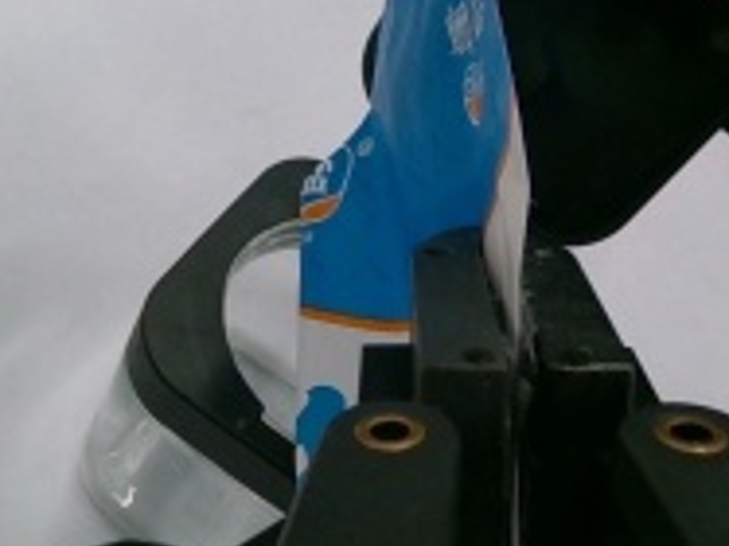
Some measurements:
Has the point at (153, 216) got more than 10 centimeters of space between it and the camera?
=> Yes.
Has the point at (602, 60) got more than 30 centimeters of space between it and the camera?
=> No.
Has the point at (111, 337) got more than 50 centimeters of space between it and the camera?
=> No.
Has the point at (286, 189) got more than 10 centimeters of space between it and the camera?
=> Yes.
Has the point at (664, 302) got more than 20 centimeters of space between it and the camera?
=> Yes.
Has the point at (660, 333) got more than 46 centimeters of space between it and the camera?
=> No.
